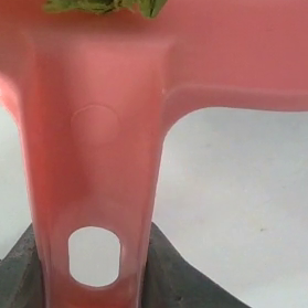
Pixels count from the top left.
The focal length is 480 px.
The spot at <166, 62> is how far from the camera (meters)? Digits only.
0.092

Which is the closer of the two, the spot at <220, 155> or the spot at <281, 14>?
spot at <281, 14>

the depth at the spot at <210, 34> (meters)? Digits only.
0.100

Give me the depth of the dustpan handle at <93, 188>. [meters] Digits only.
0.103

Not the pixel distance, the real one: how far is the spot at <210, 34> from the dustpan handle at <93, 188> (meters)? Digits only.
0.040

